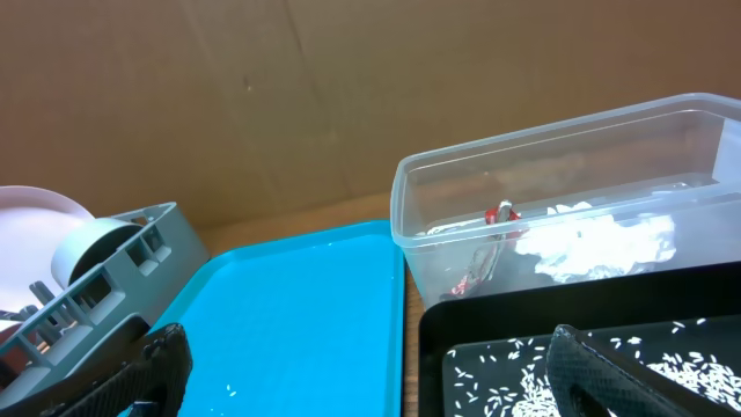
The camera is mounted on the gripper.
> Relative to my fingertips, how far to the side is the black tray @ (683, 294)?
Around 0.223 m right.
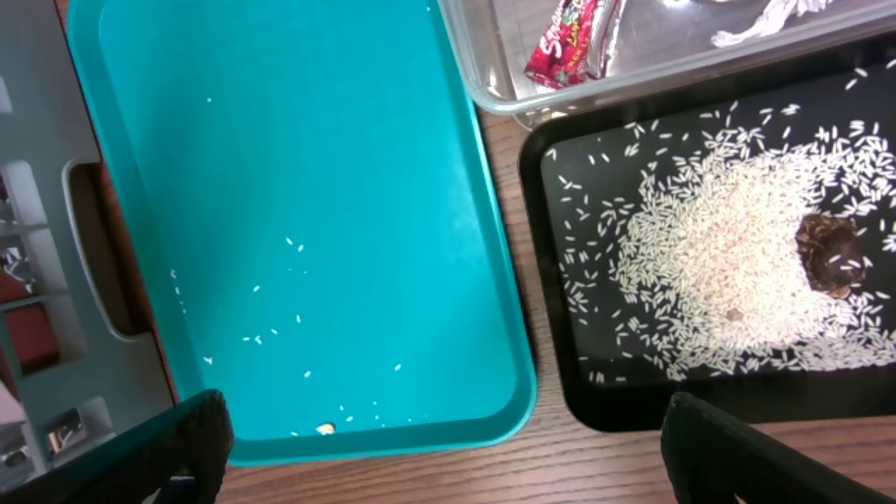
> Relative to my fingertips, how far to the side is the teal tray @ (282, 109)?
Around 0.121 m left.
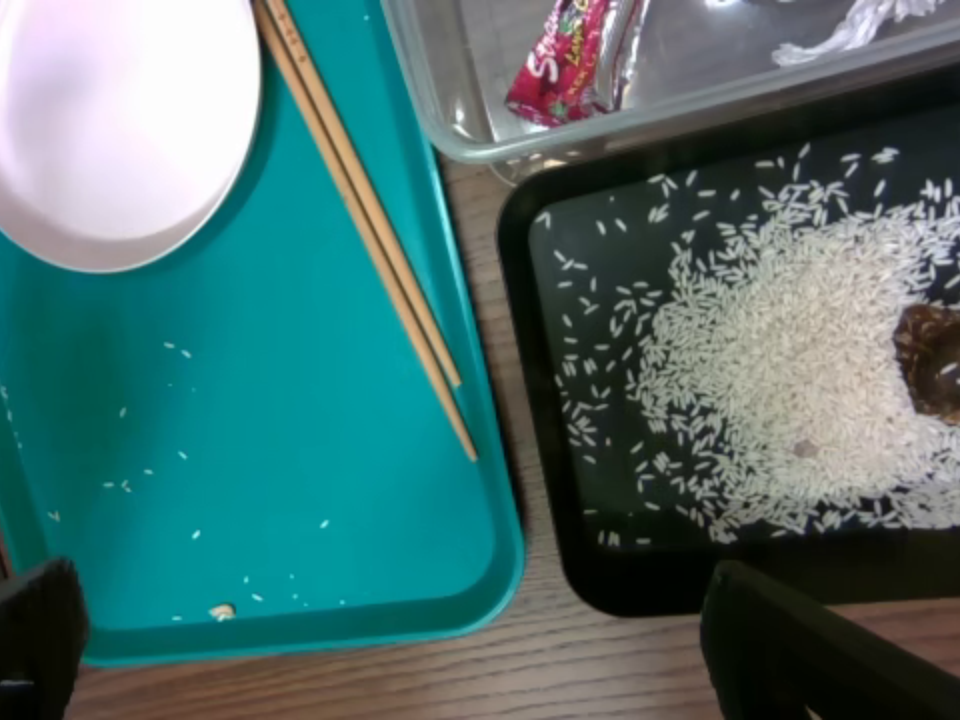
> Relative to my fingertips, how far to the side is the pink-white plate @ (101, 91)?
Around 0.152 m left.
